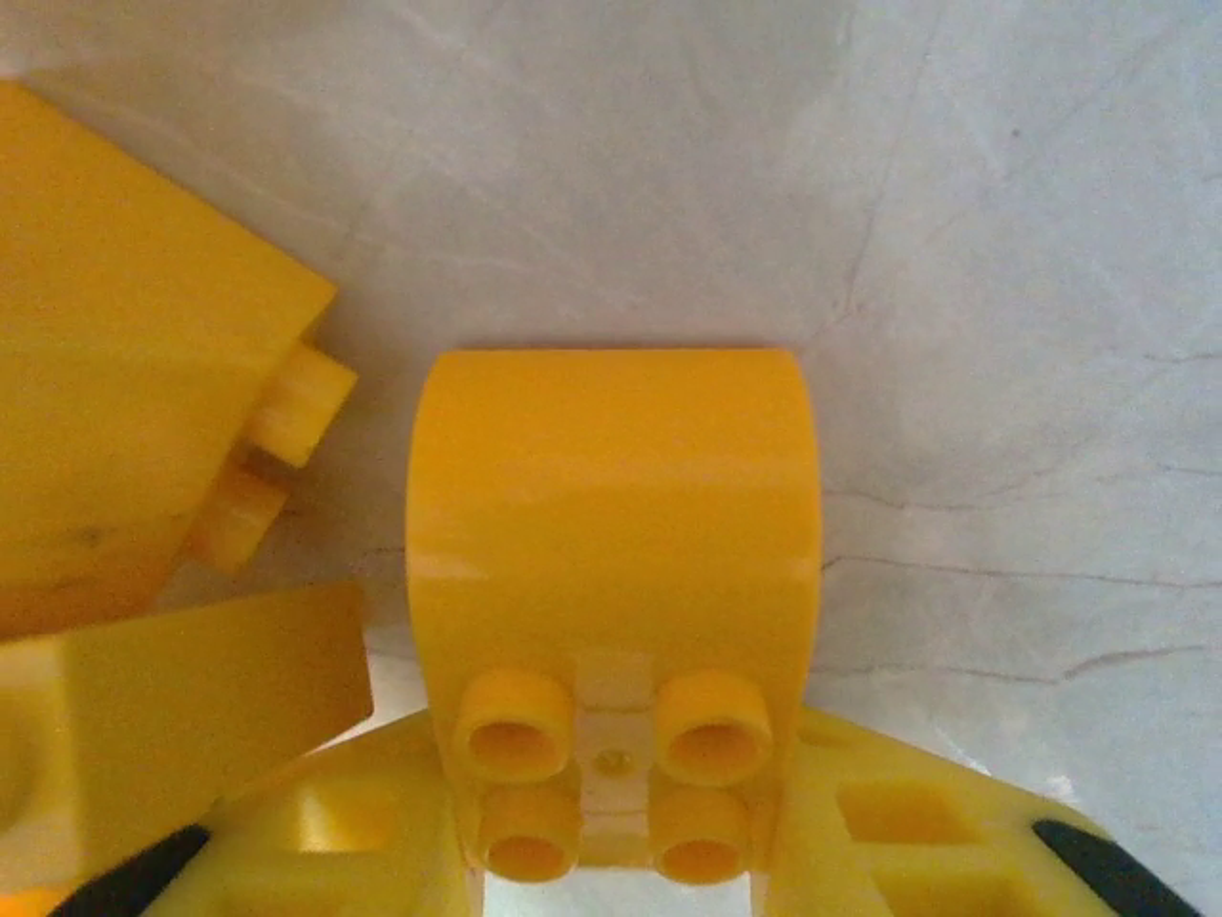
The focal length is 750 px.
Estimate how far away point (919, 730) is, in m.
0.095
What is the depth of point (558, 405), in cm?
6.0
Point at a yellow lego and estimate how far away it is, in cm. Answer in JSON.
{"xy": [138, 721], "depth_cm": 5.0}
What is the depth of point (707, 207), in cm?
6.1
